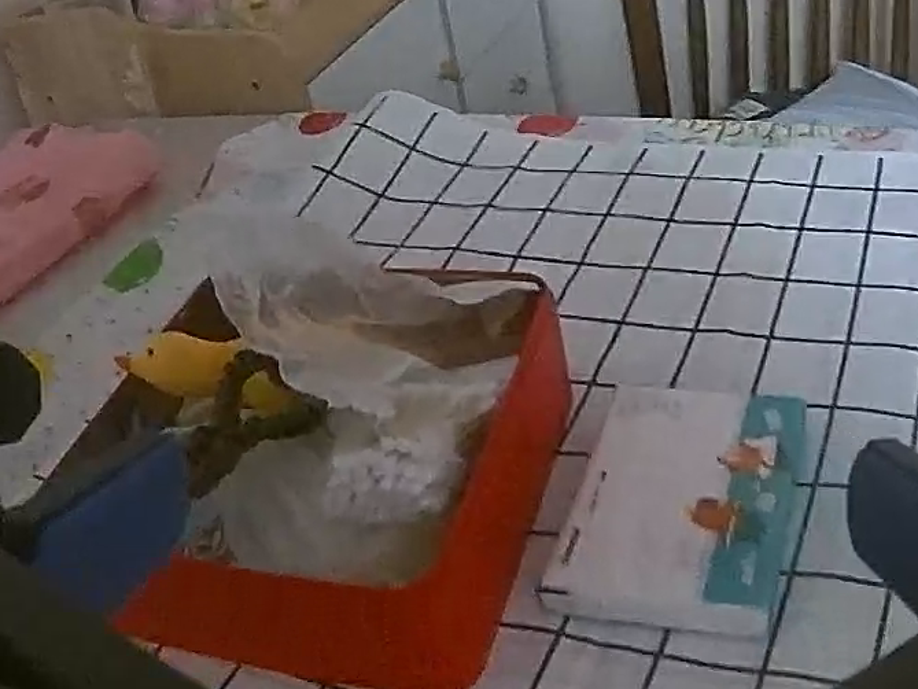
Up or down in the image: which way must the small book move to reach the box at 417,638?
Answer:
down
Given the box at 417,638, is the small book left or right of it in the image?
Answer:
right
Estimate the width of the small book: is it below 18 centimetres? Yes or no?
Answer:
Yes.
